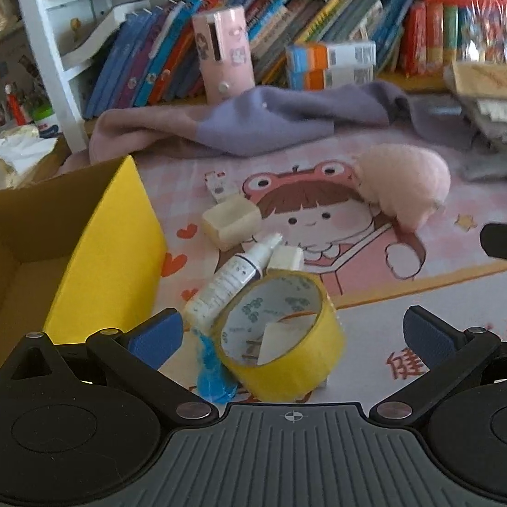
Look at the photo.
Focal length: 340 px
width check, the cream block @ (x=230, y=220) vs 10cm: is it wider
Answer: No.
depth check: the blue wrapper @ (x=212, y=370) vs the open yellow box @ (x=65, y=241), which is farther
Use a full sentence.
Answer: Seen from the camera, of the blue wrapper @ (x=212, y=370) and the open yellow box @ (x=65, y=241) the further one is the open yellow box.
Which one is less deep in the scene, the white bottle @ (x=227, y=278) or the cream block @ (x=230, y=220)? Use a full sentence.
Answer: Checking the white bottle @ (x=227, y=278) against the cream block @ (x=230, y=220), the one with less depth is the white bottle.
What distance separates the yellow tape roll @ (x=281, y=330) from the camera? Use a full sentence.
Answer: The range from the camera to the yellow tape roll @ (x=281, y=330) is 25.3cm.
